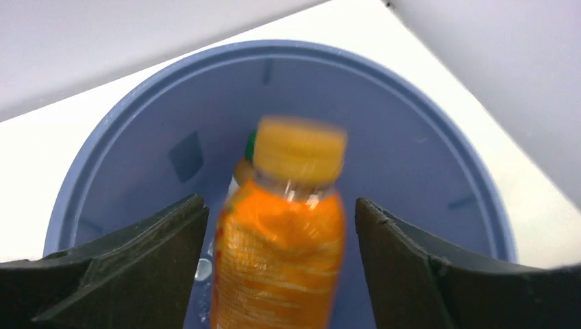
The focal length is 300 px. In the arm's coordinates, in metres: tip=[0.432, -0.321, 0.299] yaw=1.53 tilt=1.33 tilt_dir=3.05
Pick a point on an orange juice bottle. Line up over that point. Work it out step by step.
Orange juice bottle: at (281, 227)
Going straight down, the gripper lands at: (278, 201)
Error right in the picture ≈ 0.001 m
Error up in the picture ≈ -0.015 m
Picture right, in the arm's axes = (cos(yaw), sin(yaw)) = (cos(1.53), sin(1.53)) = (0.041, 0.999)
Picture up, in the arm's axes = (-sin(yaw), cos(yaw)) = (-0.999, 0.041)
Move = error right × picture right + error up × picture up = 0.001 × (0.041, 0.999) + (-0.015) × (-0.999, 0.041) = (0.015, 0.000) m
New position = tip + move = (0.432, -0.321) + (0.015, 0.000) = (0.447, -0.321) m
Distance to move = √(0.015² + 0.000²) = 0.015 m
Already lined up (within 0.02 m)? 0.015 < 0.02, so yes
